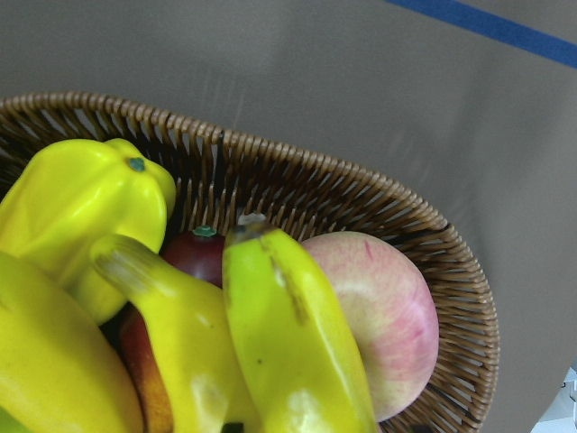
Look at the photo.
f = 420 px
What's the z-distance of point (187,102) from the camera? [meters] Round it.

0.21 metres

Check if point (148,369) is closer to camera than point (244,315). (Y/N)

N

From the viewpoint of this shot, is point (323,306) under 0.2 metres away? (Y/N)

Y

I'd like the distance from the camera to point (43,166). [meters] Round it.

0.16 metres

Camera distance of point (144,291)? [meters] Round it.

0.14 metres

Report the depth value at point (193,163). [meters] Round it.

0.20 metres

